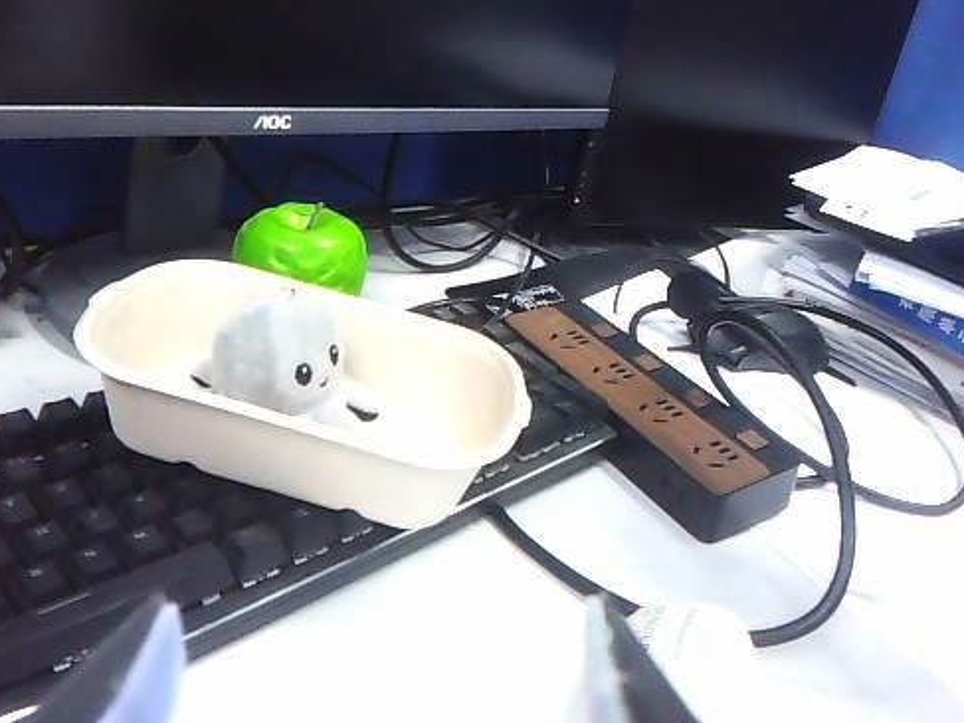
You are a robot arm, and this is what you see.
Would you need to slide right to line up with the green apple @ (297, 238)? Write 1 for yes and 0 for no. 0
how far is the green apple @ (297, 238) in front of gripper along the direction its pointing It's 0.391m.
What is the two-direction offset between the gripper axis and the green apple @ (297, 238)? Shift 0.092m left and 0.166m down.
